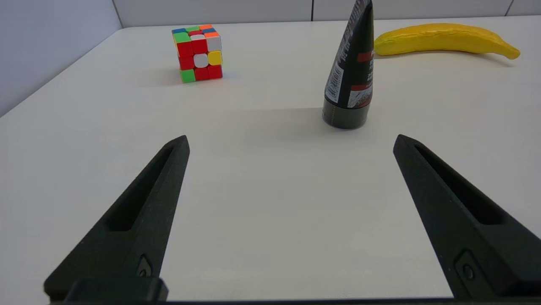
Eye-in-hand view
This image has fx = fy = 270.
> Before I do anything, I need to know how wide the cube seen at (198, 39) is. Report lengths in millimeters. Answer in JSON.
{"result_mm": 56}
